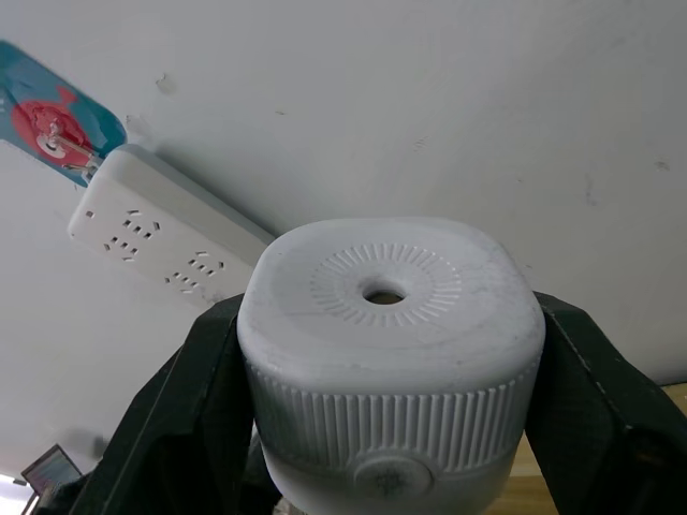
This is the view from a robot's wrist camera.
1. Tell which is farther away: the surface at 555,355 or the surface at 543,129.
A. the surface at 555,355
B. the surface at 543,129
B
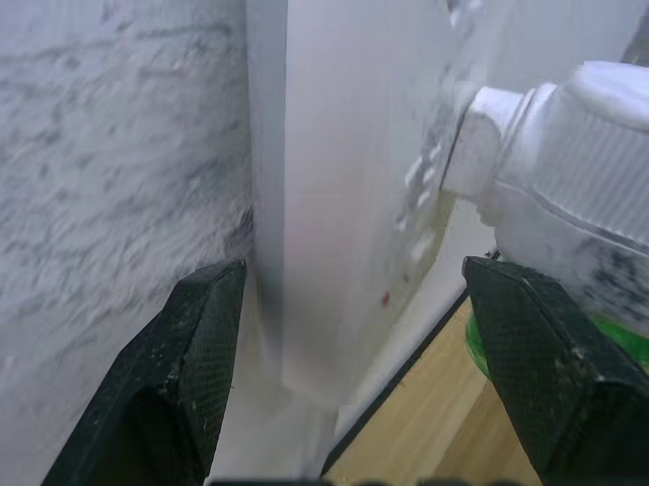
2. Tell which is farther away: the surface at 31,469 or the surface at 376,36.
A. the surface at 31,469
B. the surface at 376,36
A
